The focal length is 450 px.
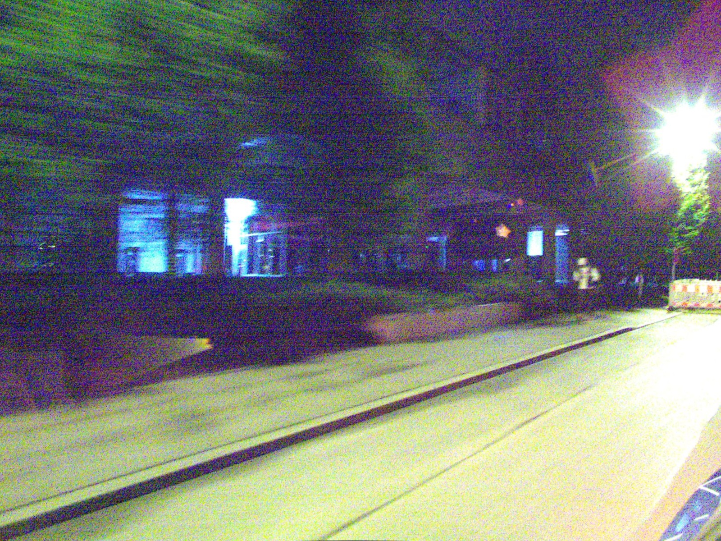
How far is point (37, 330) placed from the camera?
5.15 metres

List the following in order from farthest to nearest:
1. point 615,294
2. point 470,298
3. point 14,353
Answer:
1. point 615,294
2. point 470,298
3. point 14,353

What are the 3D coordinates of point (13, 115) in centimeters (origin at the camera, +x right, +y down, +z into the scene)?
(-331, -143, 421)

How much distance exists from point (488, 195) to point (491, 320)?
52.2 ft

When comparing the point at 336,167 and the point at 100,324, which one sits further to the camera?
the point at 336,167

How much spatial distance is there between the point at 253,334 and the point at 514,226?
11.2 metres

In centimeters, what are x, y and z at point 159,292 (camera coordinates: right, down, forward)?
(-308, 33, 683)

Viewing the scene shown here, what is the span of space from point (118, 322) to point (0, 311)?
130cm

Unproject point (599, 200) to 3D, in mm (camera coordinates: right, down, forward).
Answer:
(12165, -3439, 22915)

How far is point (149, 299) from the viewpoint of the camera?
634cm

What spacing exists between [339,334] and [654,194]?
20129 mm

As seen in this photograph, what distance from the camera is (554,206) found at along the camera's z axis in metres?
27.3

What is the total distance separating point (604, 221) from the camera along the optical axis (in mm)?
22928

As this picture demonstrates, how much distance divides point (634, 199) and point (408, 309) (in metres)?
17.7

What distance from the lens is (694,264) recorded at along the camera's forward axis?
33.0m

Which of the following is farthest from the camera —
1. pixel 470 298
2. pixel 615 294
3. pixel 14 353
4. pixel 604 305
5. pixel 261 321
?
pixel 615 294

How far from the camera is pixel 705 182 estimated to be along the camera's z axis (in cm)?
2506

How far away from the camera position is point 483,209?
3130 centimetres

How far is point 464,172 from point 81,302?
16.8 metres

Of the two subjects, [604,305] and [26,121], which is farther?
[604,305]

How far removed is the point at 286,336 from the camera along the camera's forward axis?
25.2 feet

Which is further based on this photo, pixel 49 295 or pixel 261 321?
pixel 261 321

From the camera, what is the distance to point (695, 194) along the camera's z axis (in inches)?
998
